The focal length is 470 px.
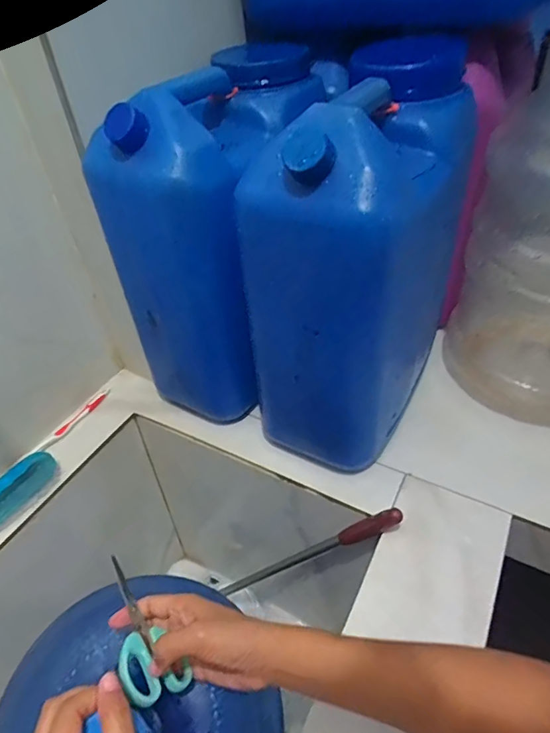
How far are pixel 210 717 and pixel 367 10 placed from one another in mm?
816

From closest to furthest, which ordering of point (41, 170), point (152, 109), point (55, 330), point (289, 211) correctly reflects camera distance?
point (289, 211) → point (152, 109) → point (41, 170) → point (55, 330)

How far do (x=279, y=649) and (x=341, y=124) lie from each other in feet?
1.35

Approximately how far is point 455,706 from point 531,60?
2.724 ft

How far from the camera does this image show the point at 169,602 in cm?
40.4

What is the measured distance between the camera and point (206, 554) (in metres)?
0.95

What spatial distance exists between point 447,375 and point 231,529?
52.5cm

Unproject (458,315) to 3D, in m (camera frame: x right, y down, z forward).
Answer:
(0.268, -0.074, 0.692)

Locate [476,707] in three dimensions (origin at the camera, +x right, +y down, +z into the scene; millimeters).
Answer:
(138, 233, 323)

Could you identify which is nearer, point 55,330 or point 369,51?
point 369,51

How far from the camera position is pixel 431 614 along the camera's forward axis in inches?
21.35

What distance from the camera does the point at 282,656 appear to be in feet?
1.18

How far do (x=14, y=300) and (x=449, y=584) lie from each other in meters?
0.62

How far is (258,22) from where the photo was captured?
640 millimetres

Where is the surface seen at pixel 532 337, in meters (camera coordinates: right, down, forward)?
(0.344, -0.039, 0.631)

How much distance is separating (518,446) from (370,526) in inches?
10.39

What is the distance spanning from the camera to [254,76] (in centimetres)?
56.3

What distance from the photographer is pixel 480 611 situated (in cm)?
51.4

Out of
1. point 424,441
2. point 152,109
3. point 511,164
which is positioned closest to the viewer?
point 152,109

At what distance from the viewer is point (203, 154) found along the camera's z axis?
455mm

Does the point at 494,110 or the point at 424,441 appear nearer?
the point at 494,110

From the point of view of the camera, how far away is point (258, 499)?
3.112 ft

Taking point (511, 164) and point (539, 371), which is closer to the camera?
point (511, 164)
